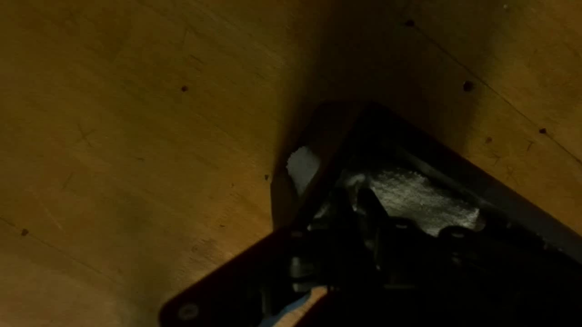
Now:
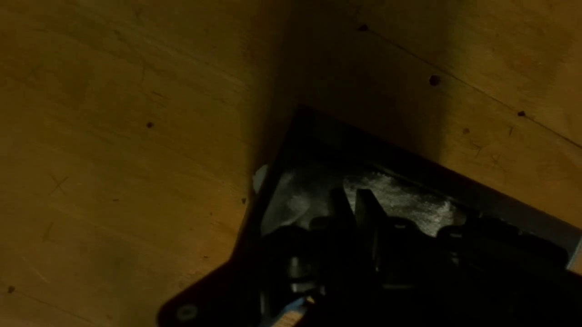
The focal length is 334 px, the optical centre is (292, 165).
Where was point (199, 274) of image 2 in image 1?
[213, 242]
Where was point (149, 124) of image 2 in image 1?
[183, 88]
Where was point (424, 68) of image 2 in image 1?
[461, 73]
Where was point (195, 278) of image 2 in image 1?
[208, 244]
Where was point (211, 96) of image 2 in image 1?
[249, 70]
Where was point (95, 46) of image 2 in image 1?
[139, 0]
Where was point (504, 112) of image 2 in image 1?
[527, 127]
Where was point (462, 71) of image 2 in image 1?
[496, 82]
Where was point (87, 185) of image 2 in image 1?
[113, 140]
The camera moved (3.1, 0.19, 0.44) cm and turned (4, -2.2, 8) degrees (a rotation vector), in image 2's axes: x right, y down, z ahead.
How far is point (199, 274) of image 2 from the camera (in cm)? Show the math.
Same point in image 1: (213, 242)
Lens distortion: small
Corrected for the turn = (213, 242) rotated by (-4, 2.2, -8) degrees = (238, 276)
Shift in x = 238 - 199 = 39 px
Pixels from centre = 238 - 292 = -54 px
Depth = (focal length * move right - pixels from centre * move ahead) / shift = (334 * 3.1 - (-54) * 0.44) / 39 = (1035.4 - (-23.76)) / 39 = 1059.16 / 39 = 27.2 cm
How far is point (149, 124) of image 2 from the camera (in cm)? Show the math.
Same point in image 1: (183, 88)
Lens distortion: small
Corrected for the turn = (183, 88) rotated by (-4, 2.2, -8) degrees = (190, 127)
Shift in x = 190 - 149 = 41 px
Pixels from centre = 190 - 292 = -102 px
Depth = (focal length * move right - pixels from centre * move ahead) / shift = (334 * 3.1 - (-102) * 0.44) / 41 = (1035.4 - (-44.88)) / 41 = 1080.28 / 41 = 26.3 cm
